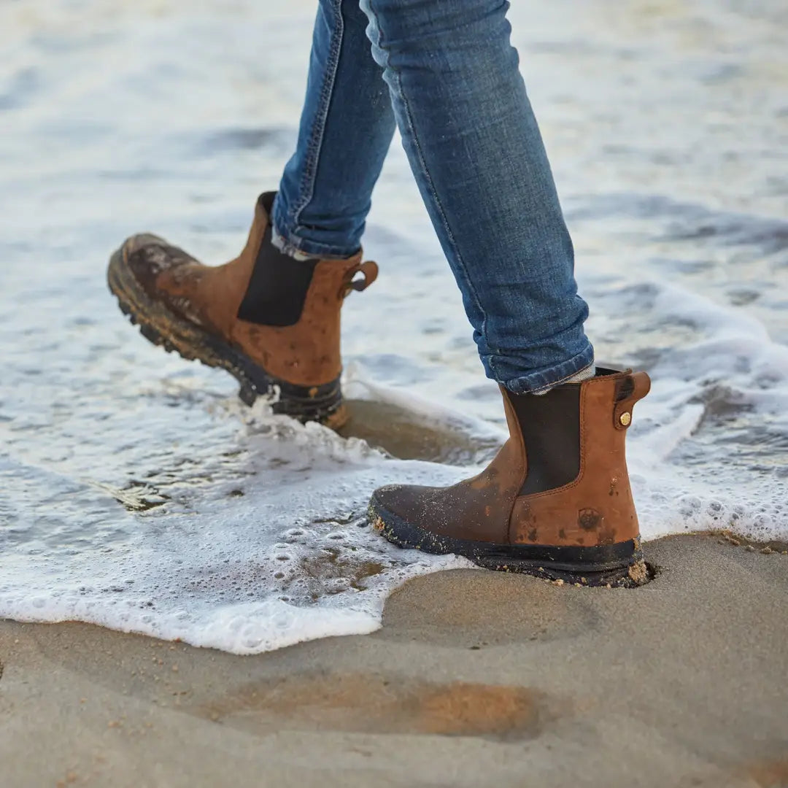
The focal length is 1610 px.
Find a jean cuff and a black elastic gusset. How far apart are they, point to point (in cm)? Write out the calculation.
Jean cuff: at (551, 374), depth ≈ 158.7 cm
Black elastic gusset: at (550, 436), depth ≈ 163.0 cm
Difference across the image ≈ 6.2 cm
Depth difference = 163.0 − 158.7 = 4.3 cm
Straight-line distance = √(difference across the image² + depth difference²) = √(6.2² + 4.3²) = 7.5 cm
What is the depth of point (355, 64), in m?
1.834
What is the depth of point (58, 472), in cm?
200.1
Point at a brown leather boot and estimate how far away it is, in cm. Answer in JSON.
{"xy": [540, 492], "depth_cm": 165.1}
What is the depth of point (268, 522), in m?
1.849
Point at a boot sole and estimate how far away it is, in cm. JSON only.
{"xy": [524, 555], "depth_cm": 167.0}
